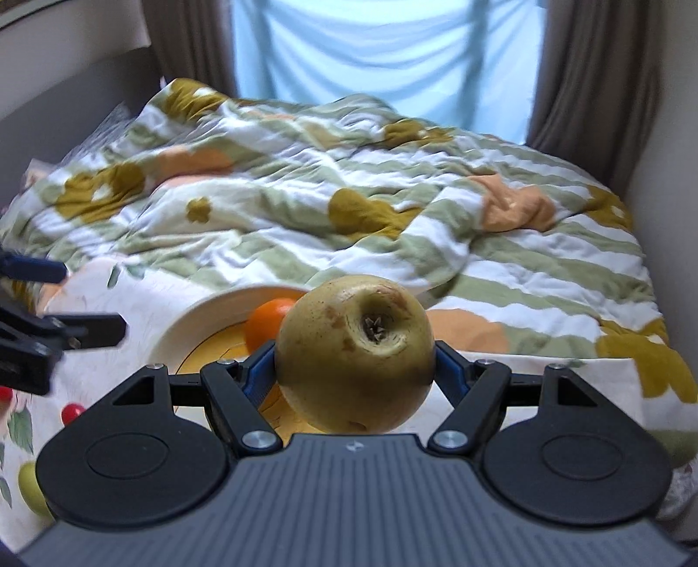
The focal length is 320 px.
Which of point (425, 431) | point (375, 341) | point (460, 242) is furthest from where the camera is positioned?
point (460, 242)

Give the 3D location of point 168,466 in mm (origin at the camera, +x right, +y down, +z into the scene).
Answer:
(-33, 35, 43)

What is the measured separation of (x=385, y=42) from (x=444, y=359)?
4.379 feet

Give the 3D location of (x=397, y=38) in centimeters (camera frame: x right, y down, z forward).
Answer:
(17.6, -90.4, 103.8)

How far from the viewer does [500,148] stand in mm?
915

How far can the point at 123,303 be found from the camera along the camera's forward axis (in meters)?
0.29

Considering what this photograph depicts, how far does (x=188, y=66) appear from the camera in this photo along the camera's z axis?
1101mm

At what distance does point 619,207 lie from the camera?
70.9 cm

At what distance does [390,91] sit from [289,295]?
122.3 centimetres

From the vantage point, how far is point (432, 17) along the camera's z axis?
93.7cm

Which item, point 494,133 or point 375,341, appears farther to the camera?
point 494,133

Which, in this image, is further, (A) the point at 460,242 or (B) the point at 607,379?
(A) the point at 460,242

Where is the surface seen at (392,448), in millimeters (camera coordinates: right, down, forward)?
(8, 34, 55)

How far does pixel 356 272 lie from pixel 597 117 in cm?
107.9

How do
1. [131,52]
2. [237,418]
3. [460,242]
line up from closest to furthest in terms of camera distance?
[237,418], [460,242], [131,52]

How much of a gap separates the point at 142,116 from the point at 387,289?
115.0cm

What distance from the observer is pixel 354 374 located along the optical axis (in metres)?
0.10

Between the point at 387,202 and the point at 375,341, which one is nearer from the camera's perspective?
the point at 375,341

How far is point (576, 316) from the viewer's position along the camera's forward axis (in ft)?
1.42

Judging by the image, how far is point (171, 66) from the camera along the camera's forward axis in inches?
44.88

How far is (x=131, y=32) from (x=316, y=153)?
4.220ft

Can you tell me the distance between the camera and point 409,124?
955 mm

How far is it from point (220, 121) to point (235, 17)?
29.60 inches
